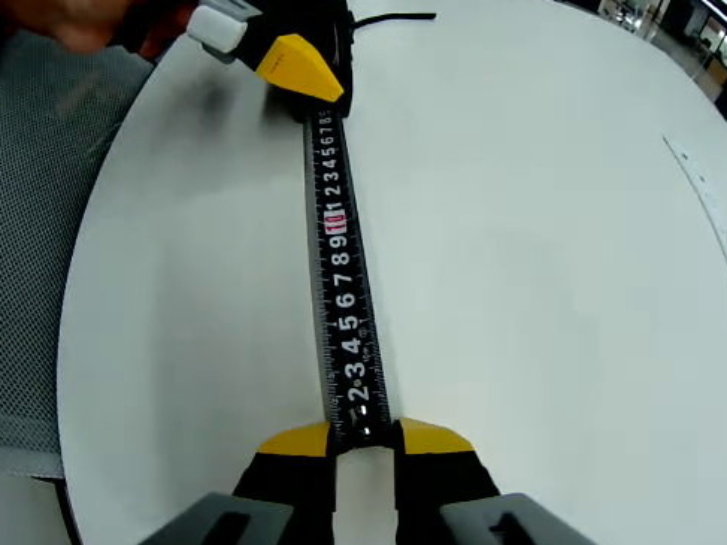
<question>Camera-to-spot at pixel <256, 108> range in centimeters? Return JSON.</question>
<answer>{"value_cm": 20.1}</answer>
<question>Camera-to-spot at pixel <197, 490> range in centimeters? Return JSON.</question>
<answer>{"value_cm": 10.8}</answer>
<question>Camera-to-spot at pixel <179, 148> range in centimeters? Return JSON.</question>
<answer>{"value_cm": 19.0}</answer>
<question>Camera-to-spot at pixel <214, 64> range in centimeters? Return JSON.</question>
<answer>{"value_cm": 23.8}</answer>
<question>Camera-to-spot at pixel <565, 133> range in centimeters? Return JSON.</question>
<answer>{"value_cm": 19.0}</answer>
